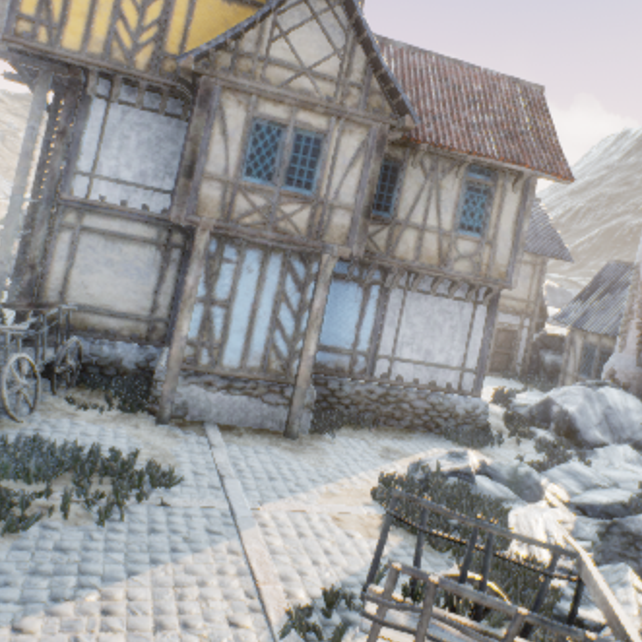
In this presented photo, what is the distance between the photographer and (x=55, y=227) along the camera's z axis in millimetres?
14228

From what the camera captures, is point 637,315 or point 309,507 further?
point 637,315

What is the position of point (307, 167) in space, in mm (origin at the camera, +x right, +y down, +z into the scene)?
(-268, -3341, 13034)

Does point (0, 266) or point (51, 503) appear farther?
point (0, 266)

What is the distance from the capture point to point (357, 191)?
13.3 metres

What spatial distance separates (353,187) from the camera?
1329 cm

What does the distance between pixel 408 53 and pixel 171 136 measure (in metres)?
6.76

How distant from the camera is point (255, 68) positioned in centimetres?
1249

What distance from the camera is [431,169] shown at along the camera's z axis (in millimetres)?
14746

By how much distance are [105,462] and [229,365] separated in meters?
3.94

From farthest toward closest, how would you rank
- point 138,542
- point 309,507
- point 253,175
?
point 253,175 → point 309,507 → point 138,542

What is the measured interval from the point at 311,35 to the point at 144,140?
467 cm

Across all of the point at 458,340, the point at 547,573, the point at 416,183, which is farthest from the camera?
the point at 458,340

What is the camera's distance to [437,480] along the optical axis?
10.9 meters

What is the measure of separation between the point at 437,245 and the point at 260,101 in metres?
5.54

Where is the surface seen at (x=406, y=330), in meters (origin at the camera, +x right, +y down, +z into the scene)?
(2.22, 0.15, 15.90)

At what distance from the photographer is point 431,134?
47.1ft

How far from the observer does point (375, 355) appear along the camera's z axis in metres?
15.8

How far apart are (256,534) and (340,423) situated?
241 inches

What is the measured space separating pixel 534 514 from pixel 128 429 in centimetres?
738

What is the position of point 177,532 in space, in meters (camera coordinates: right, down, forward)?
(-1.82, 2.65, 8.74)

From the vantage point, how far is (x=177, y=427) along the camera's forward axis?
12.9 m
